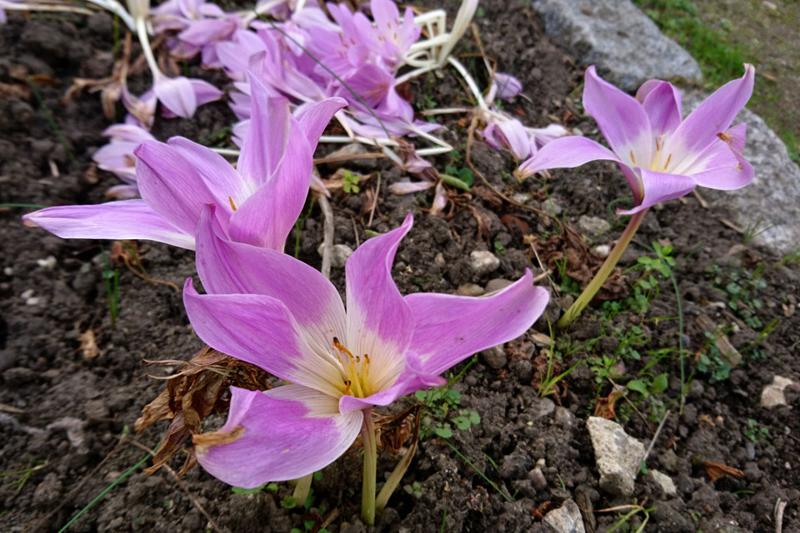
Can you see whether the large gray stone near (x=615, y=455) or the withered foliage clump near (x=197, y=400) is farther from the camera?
The large gray stone.
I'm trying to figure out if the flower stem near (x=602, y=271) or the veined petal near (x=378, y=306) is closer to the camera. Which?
The veined petal.
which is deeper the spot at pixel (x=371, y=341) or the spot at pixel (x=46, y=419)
The spot at pixel (x=46, y=419).
